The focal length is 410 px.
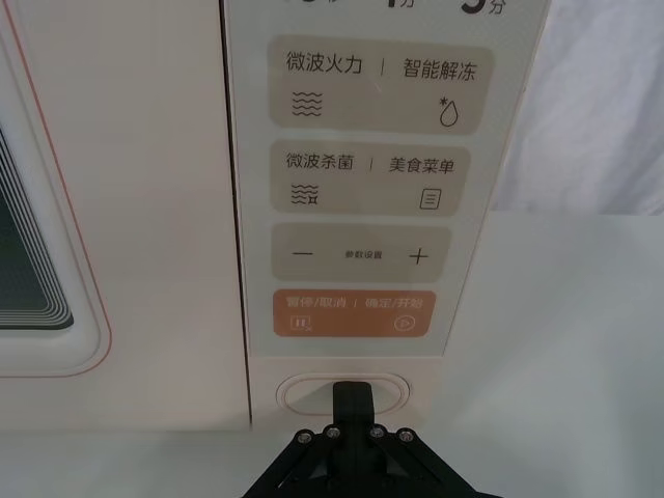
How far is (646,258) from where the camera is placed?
1.341ft

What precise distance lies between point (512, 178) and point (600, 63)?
5.94 inches

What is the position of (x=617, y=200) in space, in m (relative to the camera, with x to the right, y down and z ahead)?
(0.385, -0.068, 0.542)

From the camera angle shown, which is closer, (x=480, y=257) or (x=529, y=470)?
(x=529, y=470)

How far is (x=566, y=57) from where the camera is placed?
441mm

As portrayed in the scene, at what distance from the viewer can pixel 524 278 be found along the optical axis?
366 mm

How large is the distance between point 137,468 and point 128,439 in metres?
0.018

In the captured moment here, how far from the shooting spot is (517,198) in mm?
529

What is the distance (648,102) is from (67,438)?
638 millimetres

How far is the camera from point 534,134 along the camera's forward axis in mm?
486

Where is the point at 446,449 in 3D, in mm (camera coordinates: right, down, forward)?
(65, 111, 227)

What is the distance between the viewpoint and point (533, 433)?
0.240 metres

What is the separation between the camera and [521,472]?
0.219m

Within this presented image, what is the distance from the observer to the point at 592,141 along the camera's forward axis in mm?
496

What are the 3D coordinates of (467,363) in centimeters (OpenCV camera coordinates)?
(9.4, 7.7, 28.0)

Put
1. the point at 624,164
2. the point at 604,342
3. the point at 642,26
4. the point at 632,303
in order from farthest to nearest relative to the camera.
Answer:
the point at 624,164 > the point at 642,26 > the point at 632,303 > the point at 604,342

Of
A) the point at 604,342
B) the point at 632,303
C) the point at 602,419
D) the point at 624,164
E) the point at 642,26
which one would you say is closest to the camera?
the point at 602,419

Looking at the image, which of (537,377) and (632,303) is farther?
(632,303)

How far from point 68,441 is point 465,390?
0.757ft

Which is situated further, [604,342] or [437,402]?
[604,342]

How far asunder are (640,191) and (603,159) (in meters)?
0.082

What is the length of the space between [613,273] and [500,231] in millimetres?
109

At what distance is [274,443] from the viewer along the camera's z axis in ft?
0.726
